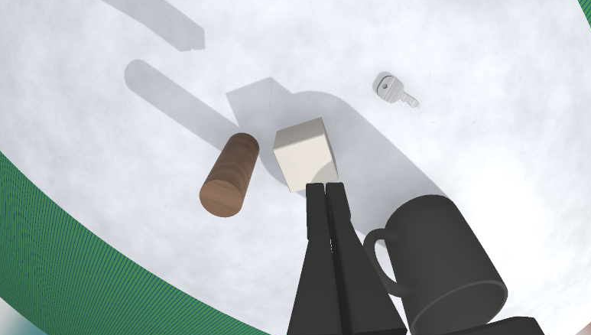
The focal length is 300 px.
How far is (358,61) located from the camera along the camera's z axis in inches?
8.43

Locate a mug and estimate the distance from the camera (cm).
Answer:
(437, 268), 19.5 cm

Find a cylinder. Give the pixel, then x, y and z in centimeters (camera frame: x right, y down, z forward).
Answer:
(230, 176), at (-4.0, 0.5, 18.4)

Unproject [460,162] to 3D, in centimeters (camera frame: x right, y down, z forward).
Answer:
(15.1, -0.4, 25.0)

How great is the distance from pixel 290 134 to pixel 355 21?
97mm

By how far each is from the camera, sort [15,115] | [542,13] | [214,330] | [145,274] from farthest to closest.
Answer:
[214,330] → [145,274] → [15,115] → [542,13]

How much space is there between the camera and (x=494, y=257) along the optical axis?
309 millimetres

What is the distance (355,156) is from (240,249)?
15.4cm

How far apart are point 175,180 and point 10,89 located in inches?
9.16

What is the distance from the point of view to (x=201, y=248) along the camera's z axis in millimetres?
309

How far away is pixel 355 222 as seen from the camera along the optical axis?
28.4 cm

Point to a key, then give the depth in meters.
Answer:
[394, 92], 0.220 meters

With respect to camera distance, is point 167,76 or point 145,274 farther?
point 145,274

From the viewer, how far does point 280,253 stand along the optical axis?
306mm

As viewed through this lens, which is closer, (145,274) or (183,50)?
(183,50)

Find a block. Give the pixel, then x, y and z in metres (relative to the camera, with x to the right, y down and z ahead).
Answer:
(305, 154), at (0.007, -0.009, 0.211)

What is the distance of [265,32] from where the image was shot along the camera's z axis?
0.677 feet

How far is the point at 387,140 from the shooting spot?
0.798 ft

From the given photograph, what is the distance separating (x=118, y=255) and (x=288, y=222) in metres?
1.867

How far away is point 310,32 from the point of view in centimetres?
20.6

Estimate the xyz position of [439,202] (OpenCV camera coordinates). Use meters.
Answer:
(0.131, 0.032, 0.256)
